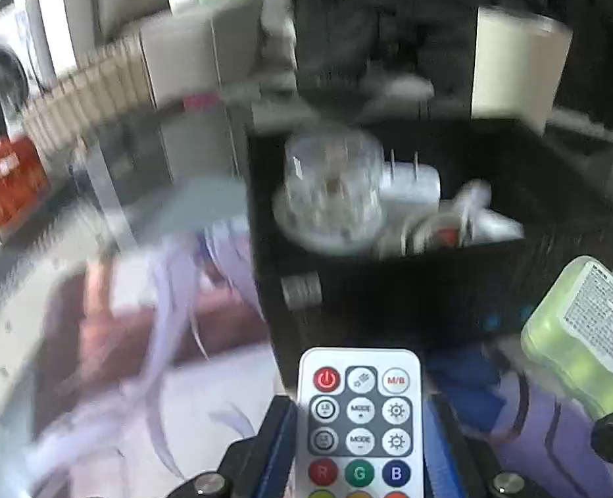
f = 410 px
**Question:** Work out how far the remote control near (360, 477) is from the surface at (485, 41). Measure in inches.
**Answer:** About 13.0 inches.

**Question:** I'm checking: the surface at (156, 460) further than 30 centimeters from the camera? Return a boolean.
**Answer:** False

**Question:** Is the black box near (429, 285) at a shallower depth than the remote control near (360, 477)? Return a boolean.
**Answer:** False

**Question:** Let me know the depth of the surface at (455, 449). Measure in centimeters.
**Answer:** About 8.2 centimeters.

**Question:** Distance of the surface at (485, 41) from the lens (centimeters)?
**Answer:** About 28.4 centimeters.

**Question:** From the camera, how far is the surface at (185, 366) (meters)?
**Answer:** About 0.194 meters.

